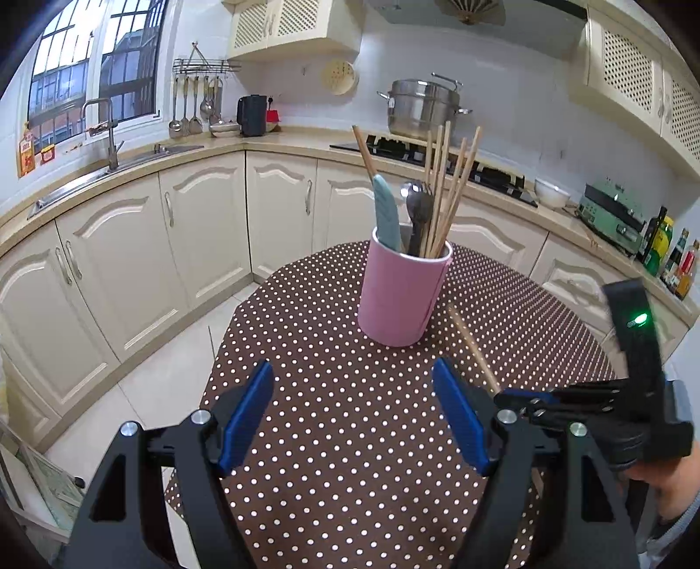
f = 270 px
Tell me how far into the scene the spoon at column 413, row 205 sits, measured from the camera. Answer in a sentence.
The z-distance from the camera to the spoon at column 413, row 205 is 27.2 cm.

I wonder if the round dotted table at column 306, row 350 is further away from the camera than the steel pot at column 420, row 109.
no

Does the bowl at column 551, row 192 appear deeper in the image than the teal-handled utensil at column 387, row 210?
yes

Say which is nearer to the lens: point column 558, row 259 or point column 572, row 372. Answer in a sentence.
In the depth comparison of point column 558, row 259 and point column 572, row 372, the closer one is point column 572, row 372.

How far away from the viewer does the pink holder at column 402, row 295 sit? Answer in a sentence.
The pink holder at column 402, row 295 has a depth from the camera of 24.6 cm.

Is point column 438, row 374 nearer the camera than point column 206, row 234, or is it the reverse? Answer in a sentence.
Between point column 438, row 374 and point column 206, row 234, the one more in the foreground is point column 438, row 374.

